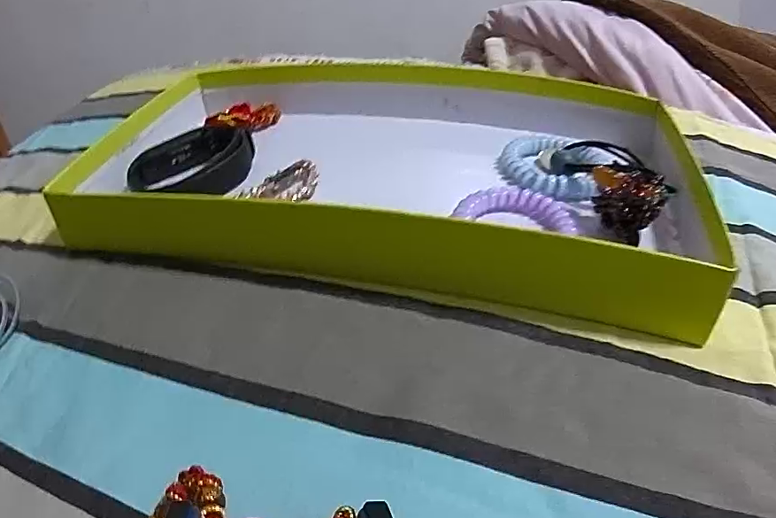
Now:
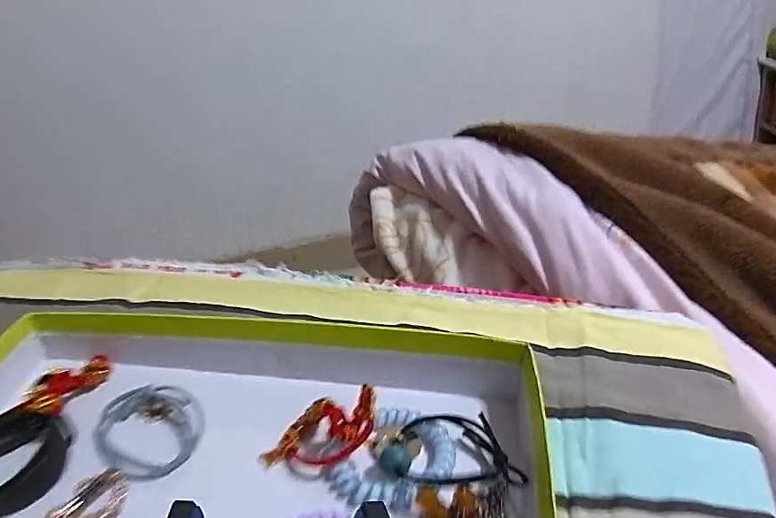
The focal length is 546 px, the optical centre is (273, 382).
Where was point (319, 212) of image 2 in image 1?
hidden
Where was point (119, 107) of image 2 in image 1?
out of view
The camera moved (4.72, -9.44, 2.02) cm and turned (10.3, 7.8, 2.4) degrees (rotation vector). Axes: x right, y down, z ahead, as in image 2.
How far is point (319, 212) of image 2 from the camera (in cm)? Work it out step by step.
Same point in image 1: hidden, so can't triangulate
Depth: about 128.7 cm
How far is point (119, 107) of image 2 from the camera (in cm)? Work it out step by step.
Same point in image 1: out of view, so can't triangulate
Depth: about 103.8 cm
